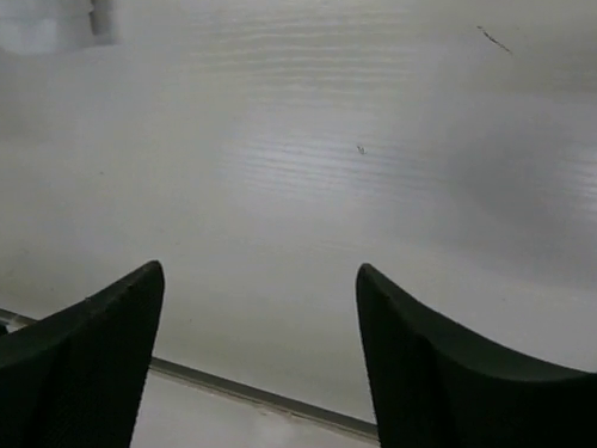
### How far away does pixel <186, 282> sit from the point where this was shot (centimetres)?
Looks like 32.2 centimetres.

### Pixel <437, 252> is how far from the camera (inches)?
I'd say 9.3 inches.

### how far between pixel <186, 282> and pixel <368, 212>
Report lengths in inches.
About 5.8 inches apart.

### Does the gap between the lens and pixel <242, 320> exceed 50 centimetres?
no

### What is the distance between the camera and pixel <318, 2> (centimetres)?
Depth: 19.9 centimetres.

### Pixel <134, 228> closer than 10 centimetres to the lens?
no

